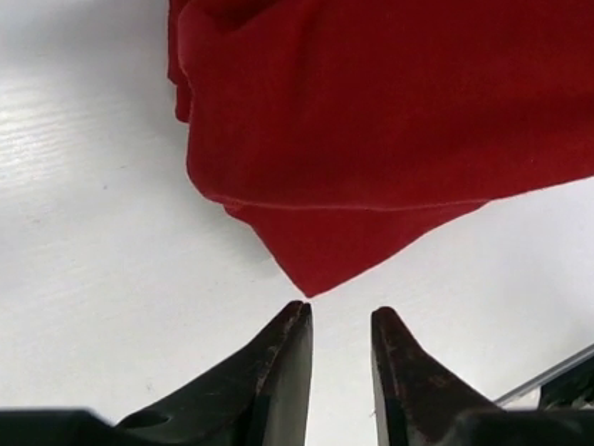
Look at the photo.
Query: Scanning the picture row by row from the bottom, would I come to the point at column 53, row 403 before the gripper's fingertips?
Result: Yep.
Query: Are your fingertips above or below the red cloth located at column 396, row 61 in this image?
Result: The fingertips appear below the red cloth located at column 396, row 61 in the image.
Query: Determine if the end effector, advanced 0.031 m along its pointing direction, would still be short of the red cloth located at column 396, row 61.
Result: Yep
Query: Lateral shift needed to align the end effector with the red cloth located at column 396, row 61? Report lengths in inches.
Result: Something like 0.6 in to the right.
